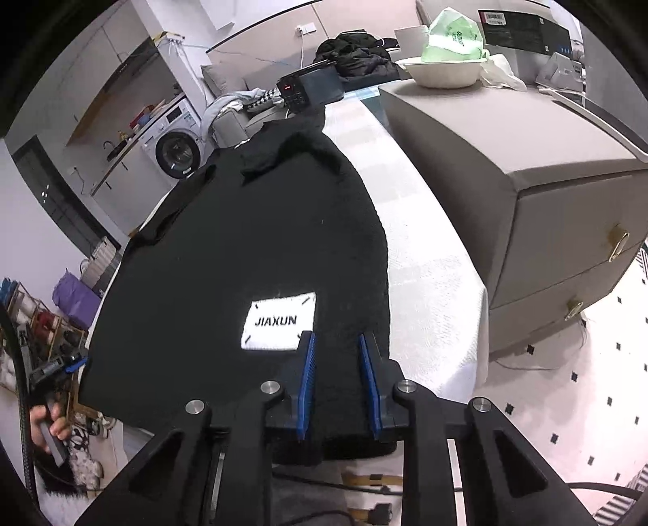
### How far off is the spot at <279, 284> from whoever took this picture (cm)?
Approximately 19.6 centimetres.

### The spot at <380, 169>: more than 10 centimetres from the lens or not? Write 1 for yes and 0 for no.
1

### Say the depth of the cabinet seen at <527, 178>. I need it in cm.
Approximately 11.0 centimetres.

### I want the depth gap: how far behind the spot at <459, 363> is the spot at <496, 291> (cm)?
Approximately 9.3 centimetres.

### distance from camera to the spot at <381, 321> (cm)?
Approximately 13.6 centimetres.

### How much farther away does the spot at <248, 124> sit than the white label seen at <280, 322> (cm)?
Approximately 130.5 centimetres.

